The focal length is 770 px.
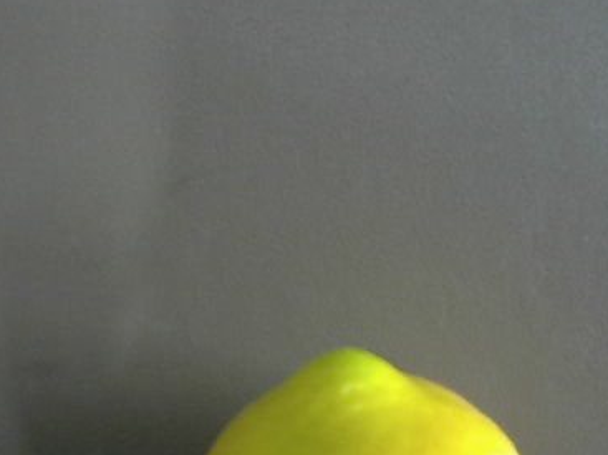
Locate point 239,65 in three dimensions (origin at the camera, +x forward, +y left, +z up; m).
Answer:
(0.155, 0.013, 0.033)

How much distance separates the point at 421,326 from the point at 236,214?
45 mm

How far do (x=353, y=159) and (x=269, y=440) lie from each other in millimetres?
61

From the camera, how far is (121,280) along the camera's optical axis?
16.1cm

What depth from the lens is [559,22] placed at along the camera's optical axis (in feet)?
0.50

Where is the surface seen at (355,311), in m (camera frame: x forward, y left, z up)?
(0.162, -0.011, -0.017)

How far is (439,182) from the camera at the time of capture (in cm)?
15.7

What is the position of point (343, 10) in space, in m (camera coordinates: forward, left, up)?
(0.153, -0.008, 0.044)

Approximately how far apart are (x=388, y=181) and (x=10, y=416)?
95mm

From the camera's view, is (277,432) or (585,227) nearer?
(277,432)

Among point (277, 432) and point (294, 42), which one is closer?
point (277, 432)

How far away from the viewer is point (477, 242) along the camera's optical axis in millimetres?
159

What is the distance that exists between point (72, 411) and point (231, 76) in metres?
0.08

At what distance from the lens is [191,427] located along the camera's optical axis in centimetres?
16.6

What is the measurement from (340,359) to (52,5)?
9.2 centimetres

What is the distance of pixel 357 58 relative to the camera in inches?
6.06

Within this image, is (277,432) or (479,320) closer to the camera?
(277,432)

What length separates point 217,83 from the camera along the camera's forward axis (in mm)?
155

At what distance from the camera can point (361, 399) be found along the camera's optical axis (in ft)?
0.39

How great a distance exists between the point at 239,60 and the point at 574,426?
103 millimetres

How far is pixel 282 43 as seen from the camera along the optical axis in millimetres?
154
